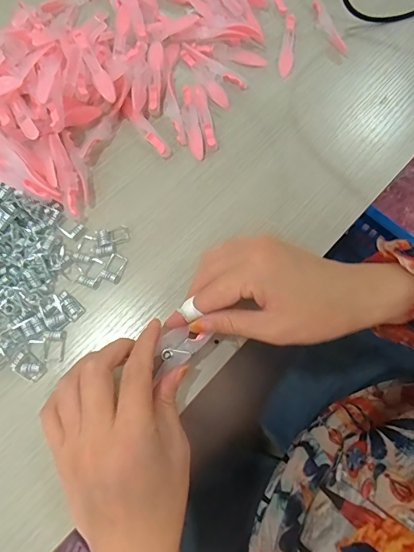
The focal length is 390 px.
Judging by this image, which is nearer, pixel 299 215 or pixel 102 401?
pixel 102 401

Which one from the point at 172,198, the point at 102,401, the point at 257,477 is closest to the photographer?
the point at 102,401

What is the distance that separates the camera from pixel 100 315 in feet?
1.038

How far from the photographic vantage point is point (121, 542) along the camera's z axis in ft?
0.804

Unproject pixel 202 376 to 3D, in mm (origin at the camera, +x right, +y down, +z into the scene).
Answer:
(-3, 73, 303)

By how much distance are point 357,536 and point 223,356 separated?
13.7 centimetres

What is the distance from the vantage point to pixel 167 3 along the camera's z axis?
405 millimetres

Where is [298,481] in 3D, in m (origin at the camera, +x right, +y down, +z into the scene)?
(0.084, 0.184, 0.379)

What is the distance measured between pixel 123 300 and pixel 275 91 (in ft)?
0.806

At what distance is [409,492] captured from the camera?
0.262 m

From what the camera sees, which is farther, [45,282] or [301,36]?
[301,36]

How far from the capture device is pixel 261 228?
13.00 inches

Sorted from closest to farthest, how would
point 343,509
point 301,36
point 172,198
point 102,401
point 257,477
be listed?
1. point 102,401
2. point 343,509
3. point 172,198
4. point 301,36
5. point 257,477

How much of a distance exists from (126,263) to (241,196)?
0.372 ft

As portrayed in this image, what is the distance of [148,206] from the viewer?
343 mm

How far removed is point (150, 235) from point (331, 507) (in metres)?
0.248

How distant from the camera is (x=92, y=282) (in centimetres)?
32.0

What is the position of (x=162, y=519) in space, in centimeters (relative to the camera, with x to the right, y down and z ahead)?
(-2.5, 13.9, 24.9)

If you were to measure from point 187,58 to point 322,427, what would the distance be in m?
0.390

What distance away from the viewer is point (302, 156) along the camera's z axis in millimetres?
350

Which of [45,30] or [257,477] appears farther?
[257,477]

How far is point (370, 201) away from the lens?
13.12 inches

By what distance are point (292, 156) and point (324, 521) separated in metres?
0.290
